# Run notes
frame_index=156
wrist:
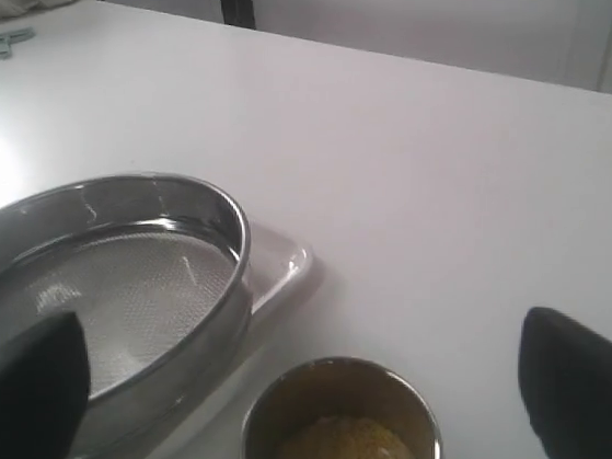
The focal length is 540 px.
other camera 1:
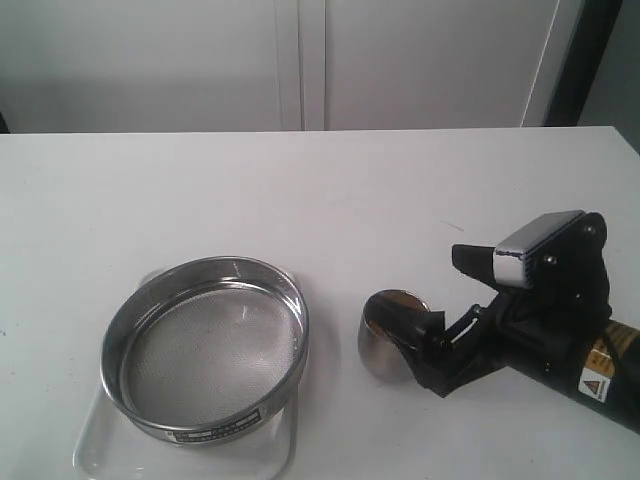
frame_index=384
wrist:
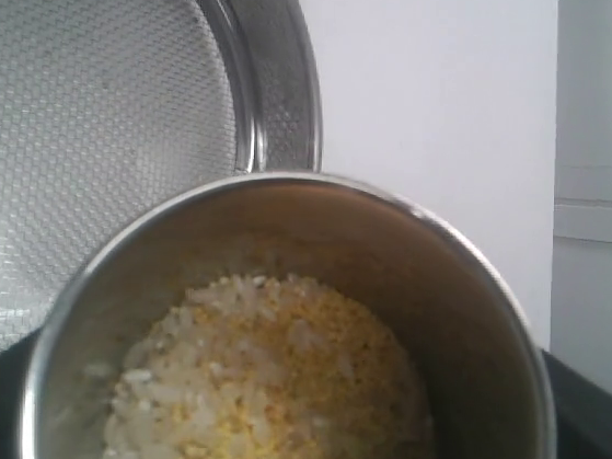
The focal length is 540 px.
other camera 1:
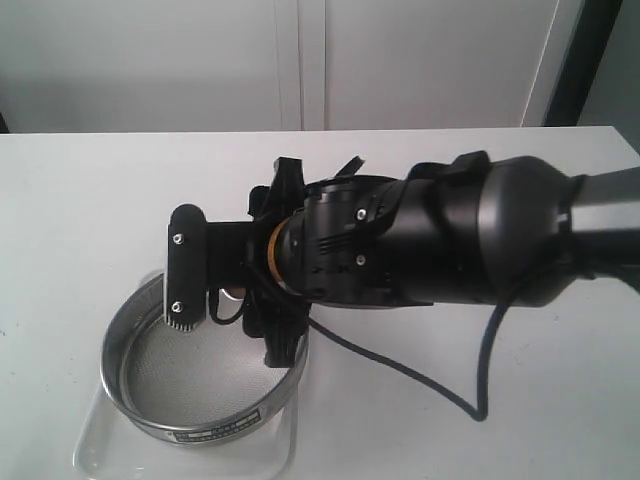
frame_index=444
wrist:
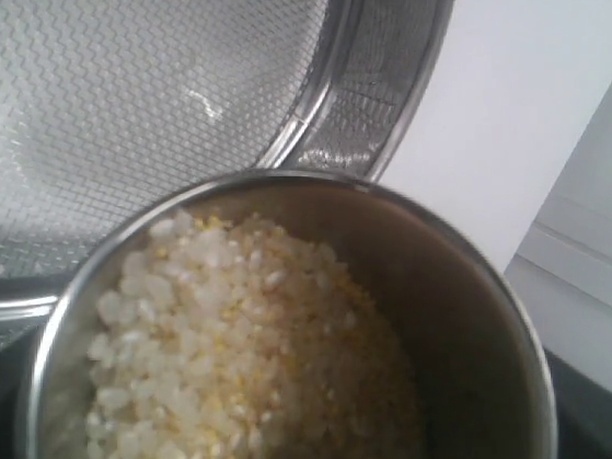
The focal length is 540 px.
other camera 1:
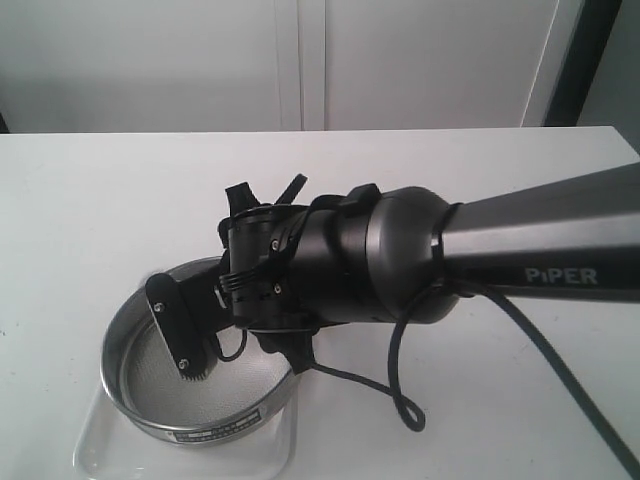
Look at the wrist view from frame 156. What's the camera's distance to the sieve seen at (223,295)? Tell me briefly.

Around 27.1 cm.

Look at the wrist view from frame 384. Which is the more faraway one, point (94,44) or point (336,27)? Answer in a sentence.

Point (336,27) is the farther one.

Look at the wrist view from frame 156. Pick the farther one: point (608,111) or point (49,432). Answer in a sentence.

Point (608,111) is more distant.

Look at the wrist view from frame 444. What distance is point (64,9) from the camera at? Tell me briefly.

Around 15.4 cm.

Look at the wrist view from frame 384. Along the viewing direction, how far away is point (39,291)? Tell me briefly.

Roughly 20.6 cm from the viewpoint.

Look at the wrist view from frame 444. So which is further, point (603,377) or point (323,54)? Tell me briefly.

Probably point (603,377).

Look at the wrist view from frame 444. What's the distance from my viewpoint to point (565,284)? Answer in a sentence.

That's 94.1 cm.

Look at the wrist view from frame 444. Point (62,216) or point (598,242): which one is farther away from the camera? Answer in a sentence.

The more distant is point (598,242).

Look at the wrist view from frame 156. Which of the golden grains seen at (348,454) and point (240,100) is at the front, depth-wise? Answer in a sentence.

The golden grains seen at (348,454) sit closer.

